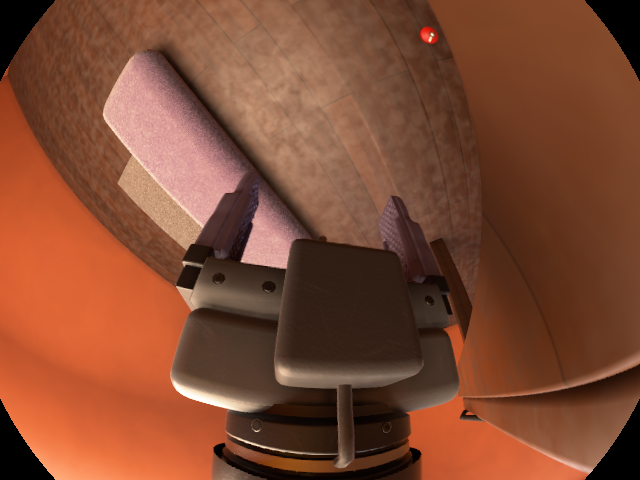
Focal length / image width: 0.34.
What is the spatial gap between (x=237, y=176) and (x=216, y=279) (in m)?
0.610

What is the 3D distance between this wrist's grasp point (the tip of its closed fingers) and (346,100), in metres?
0.553

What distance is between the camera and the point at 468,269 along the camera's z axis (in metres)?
1.104

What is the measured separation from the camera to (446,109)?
0.527 meters

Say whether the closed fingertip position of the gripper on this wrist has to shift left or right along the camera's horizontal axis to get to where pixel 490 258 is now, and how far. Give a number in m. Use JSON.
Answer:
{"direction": "right", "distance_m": 0.097}

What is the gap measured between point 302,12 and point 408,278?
69.1cm

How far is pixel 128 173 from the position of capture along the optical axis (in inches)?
26.31

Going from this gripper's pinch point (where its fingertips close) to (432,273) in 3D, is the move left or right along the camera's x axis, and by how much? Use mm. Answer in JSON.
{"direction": "right", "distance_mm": 55}

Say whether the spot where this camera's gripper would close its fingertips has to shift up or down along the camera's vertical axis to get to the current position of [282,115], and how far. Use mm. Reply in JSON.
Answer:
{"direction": "up", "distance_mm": 353}

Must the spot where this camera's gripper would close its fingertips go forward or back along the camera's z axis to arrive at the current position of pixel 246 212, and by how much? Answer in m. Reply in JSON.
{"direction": "back", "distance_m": 0.032}

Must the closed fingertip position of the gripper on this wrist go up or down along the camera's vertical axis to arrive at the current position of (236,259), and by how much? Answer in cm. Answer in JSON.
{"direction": "down", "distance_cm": 4.1}

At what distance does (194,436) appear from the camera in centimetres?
84.3

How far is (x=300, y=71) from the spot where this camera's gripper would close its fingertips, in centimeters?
56.1

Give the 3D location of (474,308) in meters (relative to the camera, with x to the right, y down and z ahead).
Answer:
(0.149, 0.066, 0.163)

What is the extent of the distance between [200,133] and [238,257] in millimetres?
571

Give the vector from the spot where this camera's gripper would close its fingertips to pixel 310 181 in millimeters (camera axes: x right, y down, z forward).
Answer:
(-36, -178, 593)

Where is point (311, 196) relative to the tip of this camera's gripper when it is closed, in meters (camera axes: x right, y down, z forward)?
(-0.034, -0.132, 0.638)

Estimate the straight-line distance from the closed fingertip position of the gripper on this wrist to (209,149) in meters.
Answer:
0.539

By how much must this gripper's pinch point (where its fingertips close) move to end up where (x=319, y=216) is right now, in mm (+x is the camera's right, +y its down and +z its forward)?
(-4, -64, 703)

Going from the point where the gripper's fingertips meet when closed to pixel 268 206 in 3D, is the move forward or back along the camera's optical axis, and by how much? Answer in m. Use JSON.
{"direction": "forward", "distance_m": 0.532}
